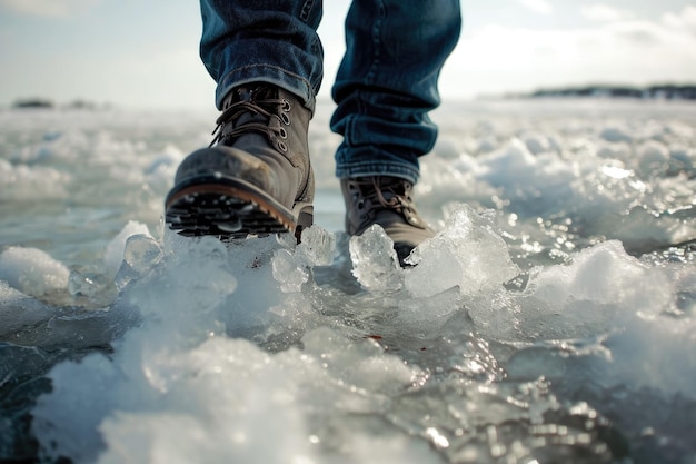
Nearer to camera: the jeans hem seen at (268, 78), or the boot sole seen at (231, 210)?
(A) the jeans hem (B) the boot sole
(B) the boot sole
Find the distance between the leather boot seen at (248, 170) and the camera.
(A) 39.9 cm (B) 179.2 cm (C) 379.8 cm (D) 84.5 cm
(D) 84.5 cm
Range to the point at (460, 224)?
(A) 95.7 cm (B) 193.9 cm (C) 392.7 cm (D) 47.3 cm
(A) 95.7 cm
